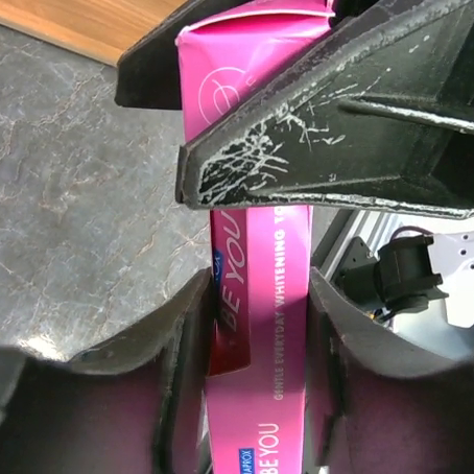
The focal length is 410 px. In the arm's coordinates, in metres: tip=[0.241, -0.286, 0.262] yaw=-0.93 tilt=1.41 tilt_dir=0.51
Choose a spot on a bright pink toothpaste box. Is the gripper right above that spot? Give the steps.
Bright pink toothpaste box: at (260, 318)
Going straight down, the gripper lands at: (257, 275)
Error right in the image ≈ -0.016 m
Error up in the image ≈ -0.023 m
Image right, in the arm's axes = (cos(yaw), sin(yaw)) = (cos(-0.93), sin(-0.93)) = (0.598, -0.802)
Image up, in the arm's axes = (-sin(yaw), cos(yaw)) = (0.802, 0.598)
Move = error right × image right + error up × image up = -0.016 × (0.598, -0.802) + (-0.023) × (0.802, 0.598) = (-0.028, -0.001) m
Target = tip + move = (0.241, -0.286) + (-0.028, -0.001) = (0.213, -0.287) m
Distance to move = √((-0.028)² + (-0.001)²) = 0.028 m
Lined up (within 0.02 m)? 0.028 ≥ 0.02, so no
